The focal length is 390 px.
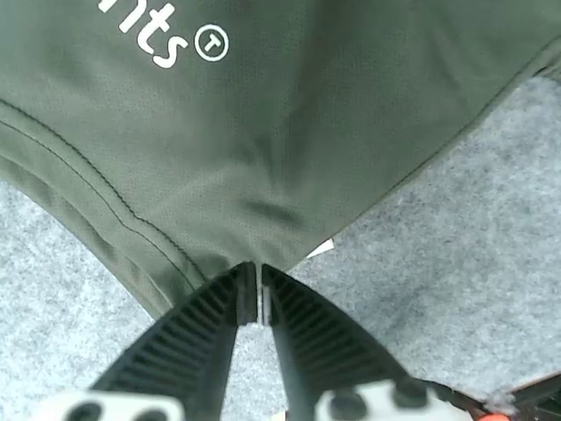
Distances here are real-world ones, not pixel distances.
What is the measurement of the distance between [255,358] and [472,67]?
0.533 ft

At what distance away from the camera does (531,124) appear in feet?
0.523

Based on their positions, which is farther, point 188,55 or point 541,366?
point 541,366

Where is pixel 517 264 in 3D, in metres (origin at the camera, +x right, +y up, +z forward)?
(0.111, -0.024, 0.184)

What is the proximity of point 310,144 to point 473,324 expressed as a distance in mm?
123

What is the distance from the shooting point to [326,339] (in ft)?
0.305

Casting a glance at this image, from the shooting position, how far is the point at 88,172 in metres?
0.164

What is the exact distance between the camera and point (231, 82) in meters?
0.151

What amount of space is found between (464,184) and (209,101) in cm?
11.1

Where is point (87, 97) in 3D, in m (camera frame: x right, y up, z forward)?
(-0.074, 0.044, 0.154)

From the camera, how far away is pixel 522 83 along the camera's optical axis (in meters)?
0.153

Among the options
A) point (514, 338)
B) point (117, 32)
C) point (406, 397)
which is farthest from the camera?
point (514, 338)

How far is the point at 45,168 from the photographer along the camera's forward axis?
6.48 inches

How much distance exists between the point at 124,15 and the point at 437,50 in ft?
0.376

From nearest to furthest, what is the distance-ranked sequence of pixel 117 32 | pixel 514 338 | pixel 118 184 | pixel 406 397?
pixel 406 397, pixel 117 32, pixel 118 184, pixel 514 338

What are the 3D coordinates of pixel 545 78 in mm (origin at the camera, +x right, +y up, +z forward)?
(103, 51, 152)

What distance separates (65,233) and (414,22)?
167 millimetres

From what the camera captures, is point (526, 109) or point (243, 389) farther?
point (243, 389)

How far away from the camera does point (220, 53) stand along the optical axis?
0.147 meters

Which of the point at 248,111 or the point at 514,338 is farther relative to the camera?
the point at 514,338

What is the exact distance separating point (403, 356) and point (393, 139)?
113 mm

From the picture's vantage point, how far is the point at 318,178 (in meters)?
0.165

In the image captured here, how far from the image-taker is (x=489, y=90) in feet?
0.505
